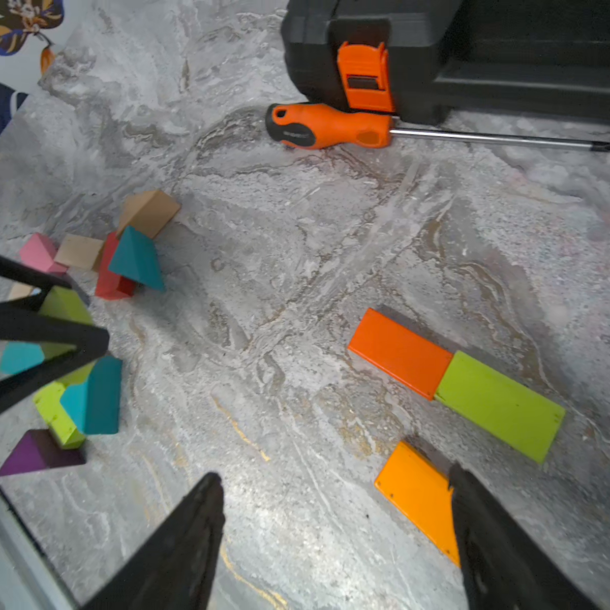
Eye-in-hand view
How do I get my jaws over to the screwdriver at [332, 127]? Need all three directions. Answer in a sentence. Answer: Using the gripper's own axes, the move from the fingertips to the screwdriver at [332, 127] is 0.009 m to the left, 0.080 m up and 0.237 m forward.
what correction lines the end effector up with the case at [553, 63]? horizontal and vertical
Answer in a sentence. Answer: For a straight-on approach to the case at [553, 63], shift the end effector 0.133 m to the right and 0.115 m up.
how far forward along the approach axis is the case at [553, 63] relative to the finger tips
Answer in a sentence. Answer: The remaining forward travel before the fingers are even with the case at [553, 63] is 0.191 m.
